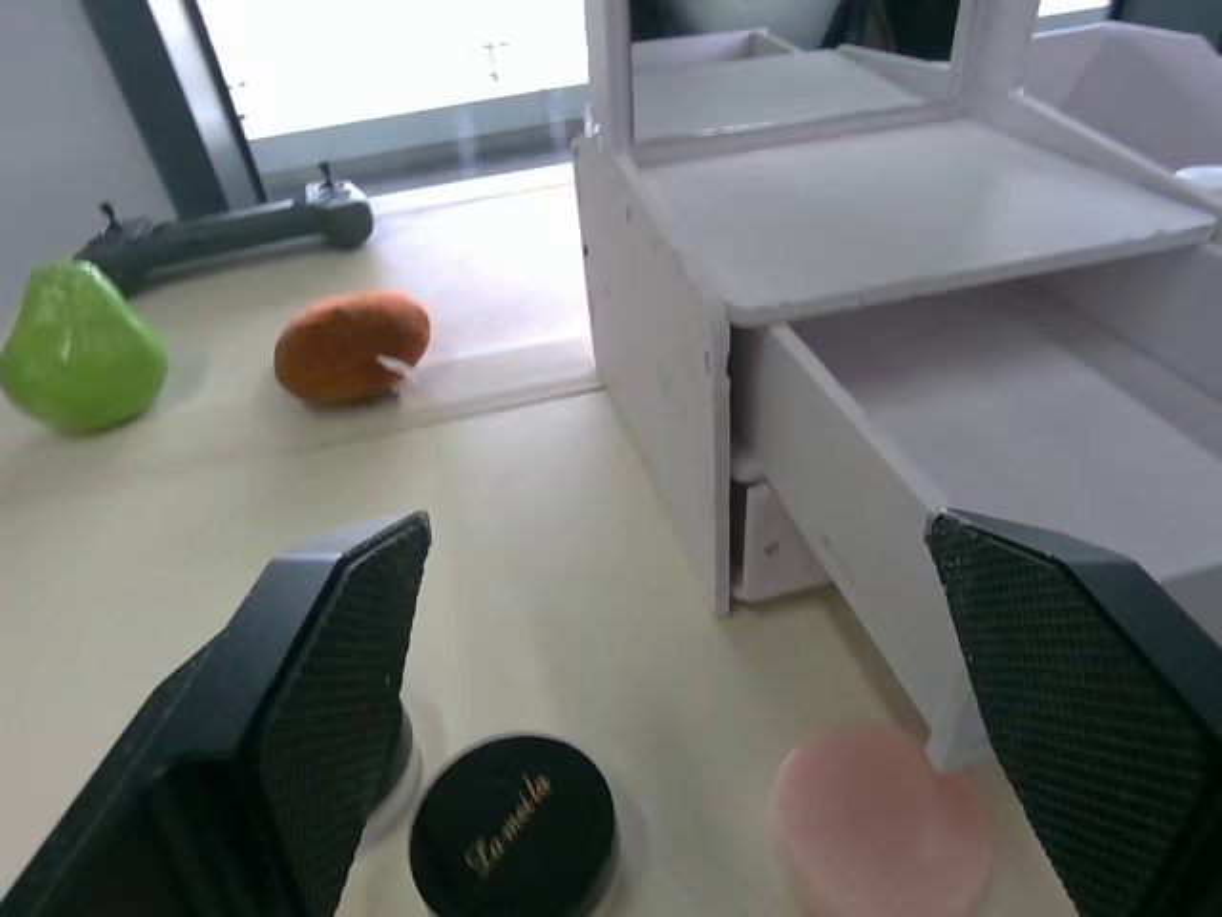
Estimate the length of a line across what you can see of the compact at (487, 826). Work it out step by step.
Physical size: about 5.3 cm
Opposite edges: (413, 826), (615, 826)
Size in the image = 615 - 413 = 202 px
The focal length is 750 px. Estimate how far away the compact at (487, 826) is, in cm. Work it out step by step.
Depth = focal length * physical size / size in the image = 750 * 5.3 / 202 = 19.7 cm
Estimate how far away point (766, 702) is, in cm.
23.5
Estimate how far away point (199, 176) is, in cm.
70.4
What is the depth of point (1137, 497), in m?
0.196
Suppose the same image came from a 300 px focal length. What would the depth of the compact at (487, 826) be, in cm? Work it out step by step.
Depth = focal length * physical size / size in the image = 300 * 5.3 / 202 = 7.9 cm
